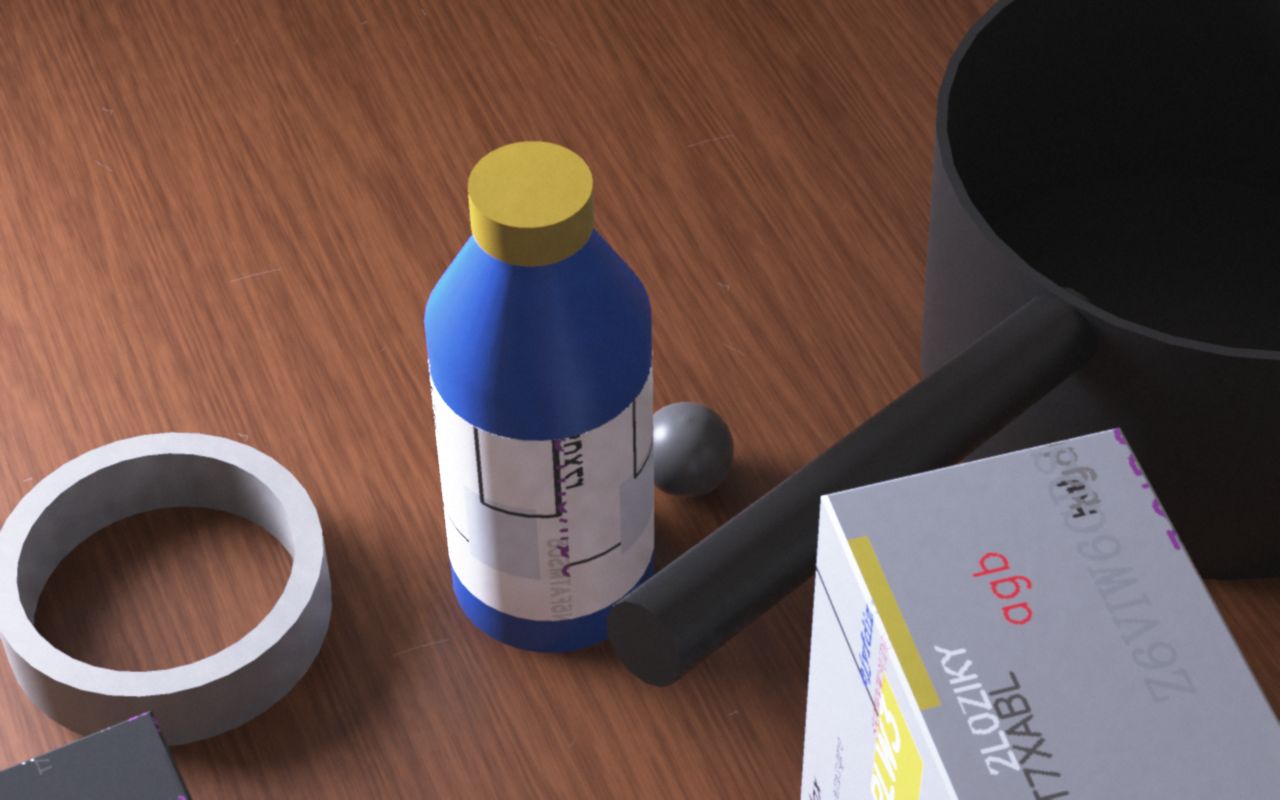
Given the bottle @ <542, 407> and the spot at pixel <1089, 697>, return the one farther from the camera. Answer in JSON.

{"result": "bottle @ <542, 407>"}

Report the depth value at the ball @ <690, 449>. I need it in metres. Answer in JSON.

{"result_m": 0.72}

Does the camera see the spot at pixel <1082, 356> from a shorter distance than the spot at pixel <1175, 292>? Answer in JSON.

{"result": true}

